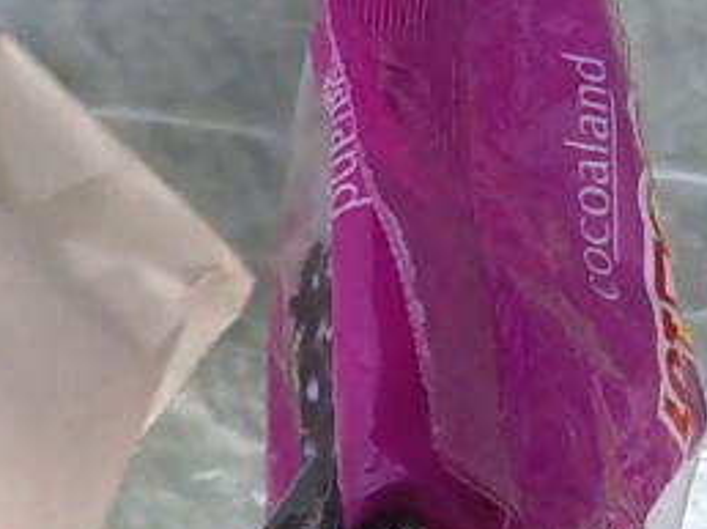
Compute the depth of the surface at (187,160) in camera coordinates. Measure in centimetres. 35.2 centimetres from the camera.
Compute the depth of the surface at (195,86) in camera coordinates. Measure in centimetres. 34.2 centimetres from the camera.
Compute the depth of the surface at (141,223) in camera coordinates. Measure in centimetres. 34.7 centimetres from the camera.
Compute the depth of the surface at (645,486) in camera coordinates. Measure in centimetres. 14.4 centimetres from the camera.
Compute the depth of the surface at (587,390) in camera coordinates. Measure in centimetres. 13.8 centimetres from the camera.
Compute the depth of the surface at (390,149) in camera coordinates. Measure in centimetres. 12.9 centimetres from the camera.
